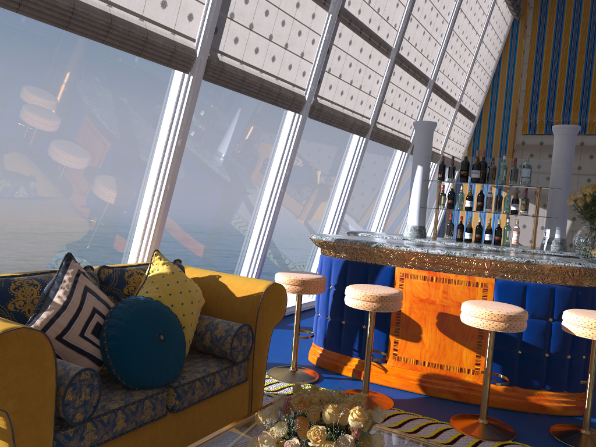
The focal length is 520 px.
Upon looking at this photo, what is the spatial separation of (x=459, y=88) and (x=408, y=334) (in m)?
5.91

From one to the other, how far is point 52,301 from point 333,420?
4.34 feet

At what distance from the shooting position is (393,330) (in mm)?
3860

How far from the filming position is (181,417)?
8.05ft

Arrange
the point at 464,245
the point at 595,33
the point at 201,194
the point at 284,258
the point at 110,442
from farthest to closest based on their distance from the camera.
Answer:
the point at 284,258 → the point at 201,194 → the point at 595,33 → the point at 464,245 → the point at 110,442

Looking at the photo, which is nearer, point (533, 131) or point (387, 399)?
point (387, 399)

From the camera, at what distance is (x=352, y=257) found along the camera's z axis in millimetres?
4019

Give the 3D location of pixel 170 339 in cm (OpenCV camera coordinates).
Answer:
(-66, 52, 245)

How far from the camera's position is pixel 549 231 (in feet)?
15.4

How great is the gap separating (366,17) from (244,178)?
809 inches

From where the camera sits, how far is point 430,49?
6979 mm

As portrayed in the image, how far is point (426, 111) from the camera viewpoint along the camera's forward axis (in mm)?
7659

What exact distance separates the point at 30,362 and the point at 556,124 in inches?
375

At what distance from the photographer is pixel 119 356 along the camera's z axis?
7.36 ft

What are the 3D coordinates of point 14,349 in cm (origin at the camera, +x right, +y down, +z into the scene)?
(-96, 39, 169)

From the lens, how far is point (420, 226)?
16.5ft

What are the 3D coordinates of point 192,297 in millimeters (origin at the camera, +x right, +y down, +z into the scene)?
(-626, 367, 2782)

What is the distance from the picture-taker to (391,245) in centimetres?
379

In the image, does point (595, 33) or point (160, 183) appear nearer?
point (160, 183)

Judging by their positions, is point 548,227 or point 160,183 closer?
point 160,183

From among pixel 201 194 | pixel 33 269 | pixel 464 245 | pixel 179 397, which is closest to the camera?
pixel 179 397

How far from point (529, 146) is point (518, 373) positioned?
22.9ft

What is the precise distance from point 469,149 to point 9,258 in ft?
61.6
